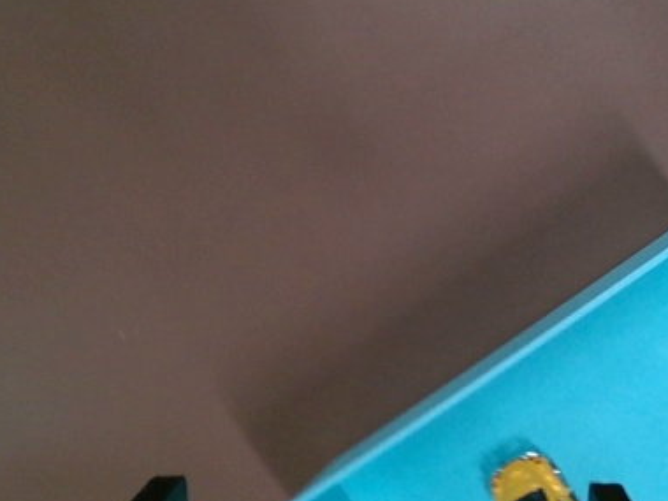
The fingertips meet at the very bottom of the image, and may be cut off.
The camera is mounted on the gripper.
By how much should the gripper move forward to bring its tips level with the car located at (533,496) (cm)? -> The forward distance from the fingertips along the approach axis to the car located at (533,496) is 24.0 cm.
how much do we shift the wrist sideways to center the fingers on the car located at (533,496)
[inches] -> The left-right offset of the car located at (533,496) with respect to the end effector is 2.8 in to the right.
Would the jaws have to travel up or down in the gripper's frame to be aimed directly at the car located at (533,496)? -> For pointing at the car located at (533,496), the required vertical shift in the gripper frame is down.
